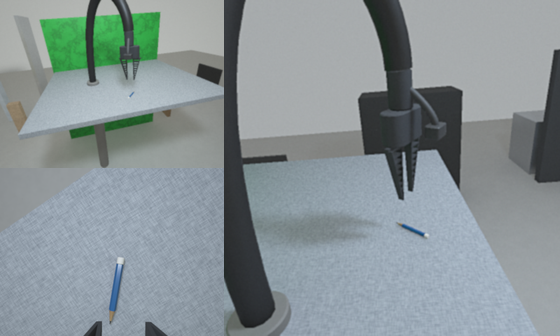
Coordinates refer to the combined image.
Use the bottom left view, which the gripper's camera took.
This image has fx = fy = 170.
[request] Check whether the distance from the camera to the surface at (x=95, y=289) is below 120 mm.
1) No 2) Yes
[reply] 1)
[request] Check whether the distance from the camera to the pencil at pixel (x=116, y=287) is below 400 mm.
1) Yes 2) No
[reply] 1)
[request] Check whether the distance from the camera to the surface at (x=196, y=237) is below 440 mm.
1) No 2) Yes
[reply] 2)
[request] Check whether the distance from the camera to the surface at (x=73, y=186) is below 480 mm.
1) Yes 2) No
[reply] 1)
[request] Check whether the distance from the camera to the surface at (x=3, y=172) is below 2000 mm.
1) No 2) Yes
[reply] 2)
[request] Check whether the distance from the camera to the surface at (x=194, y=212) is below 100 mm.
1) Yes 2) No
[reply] 2)
